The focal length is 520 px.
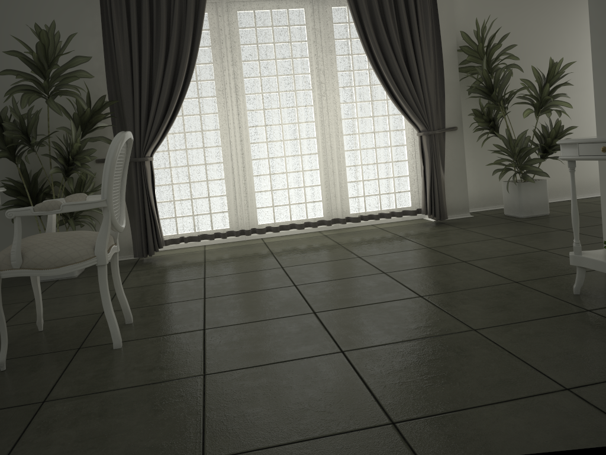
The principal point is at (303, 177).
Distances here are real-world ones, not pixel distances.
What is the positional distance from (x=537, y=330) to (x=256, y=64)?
3667mm

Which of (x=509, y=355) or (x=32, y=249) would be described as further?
(x=32, y=249)

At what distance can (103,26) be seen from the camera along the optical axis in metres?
4.70

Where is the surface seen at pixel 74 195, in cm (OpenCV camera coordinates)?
(-128, 10, 292)

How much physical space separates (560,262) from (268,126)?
9.30 feet

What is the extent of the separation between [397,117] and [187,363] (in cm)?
368

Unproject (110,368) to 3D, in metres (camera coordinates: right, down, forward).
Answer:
(-0.85, 0.84, 2.30)

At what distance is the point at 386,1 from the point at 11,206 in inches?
152

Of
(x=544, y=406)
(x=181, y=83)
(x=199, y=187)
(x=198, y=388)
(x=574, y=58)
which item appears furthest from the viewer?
(x=574, y=58)

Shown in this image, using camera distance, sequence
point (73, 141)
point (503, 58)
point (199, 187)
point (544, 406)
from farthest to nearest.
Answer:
1. point (503, 58)
2. point (199, 187)
3. point (73, 141)
4. point (544, 406)

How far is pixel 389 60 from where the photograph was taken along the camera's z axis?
202 inches

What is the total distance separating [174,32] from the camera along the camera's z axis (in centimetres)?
474

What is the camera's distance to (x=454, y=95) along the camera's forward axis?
554 centimetres

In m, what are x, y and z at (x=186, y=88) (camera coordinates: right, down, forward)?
(-1.07, -0.82, 4.79)

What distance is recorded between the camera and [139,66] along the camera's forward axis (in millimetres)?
4794

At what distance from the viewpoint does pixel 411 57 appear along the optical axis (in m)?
5.15

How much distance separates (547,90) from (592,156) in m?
3.06

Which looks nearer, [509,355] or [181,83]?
[509,355]

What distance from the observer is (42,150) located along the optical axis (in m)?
4.81

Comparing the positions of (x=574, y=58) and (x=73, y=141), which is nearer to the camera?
(x=73, y=141)

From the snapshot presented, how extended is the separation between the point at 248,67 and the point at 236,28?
40 centimetres

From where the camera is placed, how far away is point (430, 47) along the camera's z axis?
5.21 m

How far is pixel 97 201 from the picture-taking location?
2470mm
